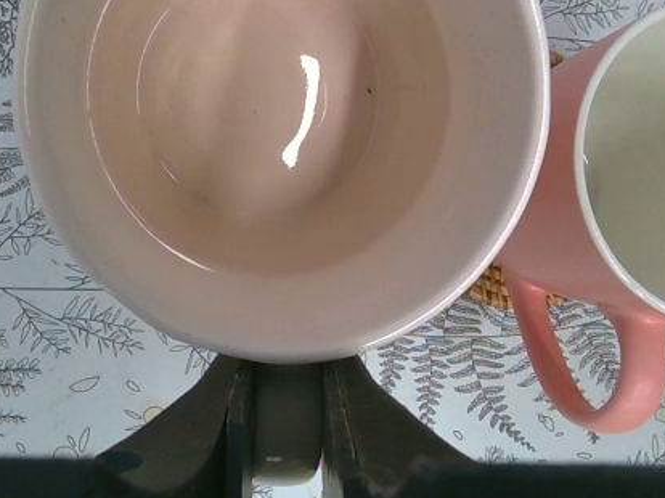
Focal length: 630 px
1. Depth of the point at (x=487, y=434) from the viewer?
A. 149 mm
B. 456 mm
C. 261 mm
C. 261 mm
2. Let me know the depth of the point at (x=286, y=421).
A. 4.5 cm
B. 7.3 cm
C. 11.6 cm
C. 11.6 cm
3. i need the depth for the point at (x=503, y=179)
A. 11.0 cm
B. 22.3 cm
A. 11.0 cm
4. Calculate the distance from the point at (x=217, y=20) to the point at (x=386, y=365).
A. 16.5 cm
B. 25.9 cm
A. 16.5 cm
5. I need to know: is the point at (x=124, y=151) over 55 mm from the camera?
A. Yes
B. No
A. Yes
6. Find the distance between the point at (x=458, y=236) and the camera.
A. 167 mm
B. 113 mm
B. 113 mm
